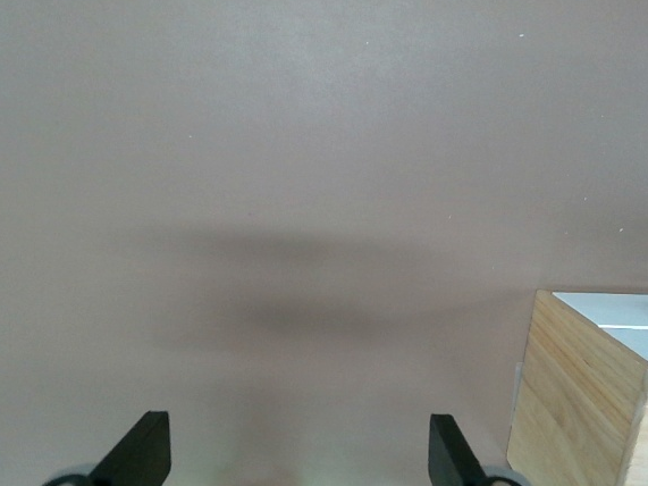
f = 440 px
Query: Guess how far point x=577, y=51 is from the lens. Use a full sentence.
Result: Measured from the camera, point x=577, y=51 is 48.3 cm away.
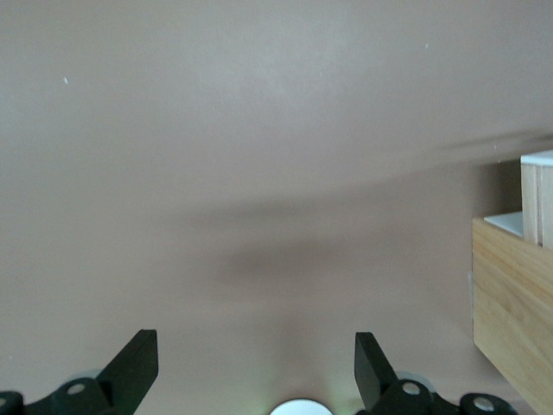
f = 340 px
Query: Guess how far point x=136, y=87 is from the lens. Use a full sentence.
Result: Measured from the camera, point x=136, y=87 is 53.6 cm away.
